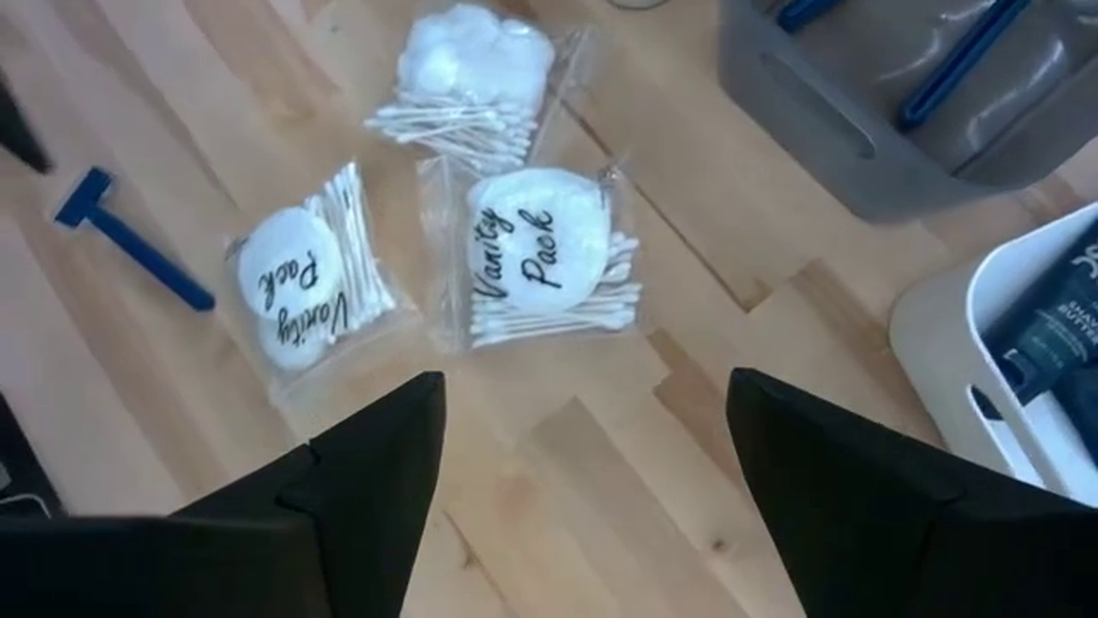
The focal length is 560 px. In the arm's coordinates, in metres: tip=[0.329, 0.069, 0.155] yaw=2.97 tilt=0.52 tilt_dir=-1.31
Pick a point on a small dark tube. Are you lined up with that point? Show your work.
Small dark tube: at (1042, 337)
Spot straight below the gripper: (649, 381)
Offset right in the image ≈ 0.154 m
Offset up in the image ≈ 0.019 m
Image right, in the arm's axes = (cos(yaw), sin(yaw)) = (cos(2.97), sin(2.97)) = (-0.985, 0.171)
Image up, in the arm's axes = (-sin(yaw), cos(yaw)) = (-0.171, -0.985)
Move = offset right × image right + offset up × image up = 0.154 × (-0.985, 0.171) + 0.019 × (-0.171, -0.985) = (-0.155, 0.008) m
Goal = tip + move = (0.329, 0.069) + (-0.155, 0.008) = (0.174, 0.077) m
Distance to move = √((-0.155)² + 0.008²) = 0.155 m
Lined up (within 0.02 m)? 0.155 ≥ 0.02, so no
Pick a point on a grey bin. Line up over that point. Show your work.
Grey bin: at (820, 83)
Spot straight below the gripper: (649, 381)
Offset right in the image ≈ 0.067 m
Offset up in the image ≈ 0.108 m
Image right, in the arm's axes = (cos(yaw), sin(yaw)) = (cos(2.97), sin(2.97)) = (-0.985, 0.171)
Image up, in the arm's axes = (-sin(yaw), cos(yaw)) = (-0.171, -0.985)
Move = offset right × image right + offset up × image up = 0.067 × (-0.985, 0.171) + 0.108 × (-0.171, -0.985) = (-0.084, -0.095) m
Goal = tip + move = (0.329, 0.069) + (-0.084, -0.095) = (0.245, -0.026) m
Distance to move = √((-0.084)² + (-0.095)²) = 0.127 m
Lined up before the move (within 0.02 m)? 0.127 ≥ 0.02, so no
